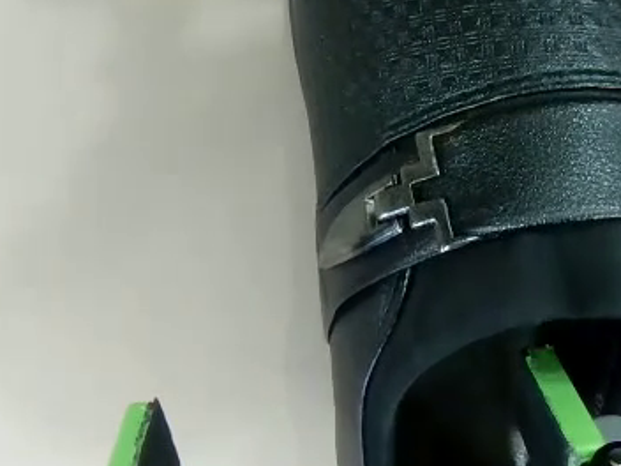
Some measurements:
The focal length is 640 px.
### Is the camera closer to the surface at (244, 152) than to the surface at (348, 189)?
Nope.

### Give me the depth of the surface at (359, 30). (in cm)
Approximately 13.2 cm.

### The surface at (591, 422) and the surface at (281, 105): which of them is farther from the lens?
The surface at (281, 105).

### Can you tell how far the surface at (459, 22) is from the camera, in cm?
Approximately 11.7 cm.

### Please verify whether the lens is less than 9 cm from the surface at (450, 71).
Nope.

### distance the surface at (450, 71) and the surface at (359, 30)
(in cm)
Approximately 2.5 cm.

